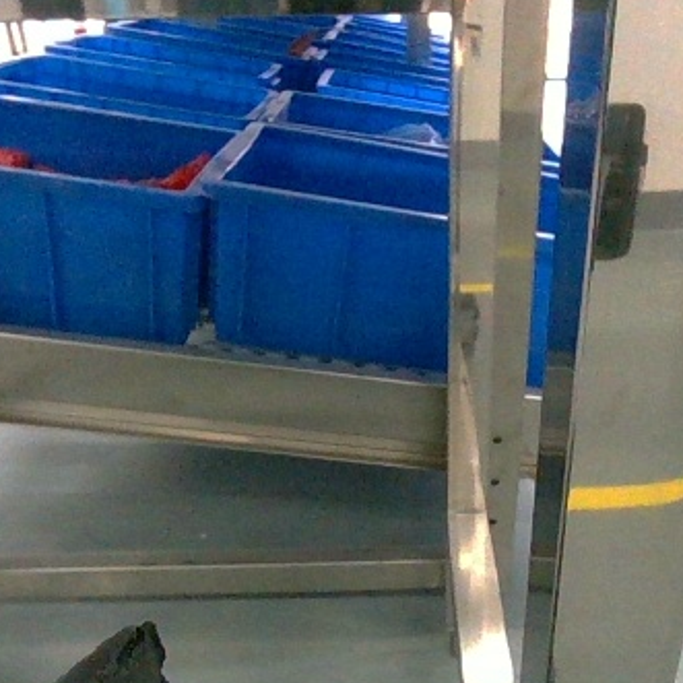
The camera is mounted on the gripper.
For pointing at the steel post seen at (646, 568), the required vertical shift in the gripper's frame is down.
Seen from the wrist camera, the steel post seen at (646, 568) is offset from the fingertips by 4.8 centimeters to the right.
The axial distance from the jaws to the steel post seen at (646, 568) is 8.9 centimeters.
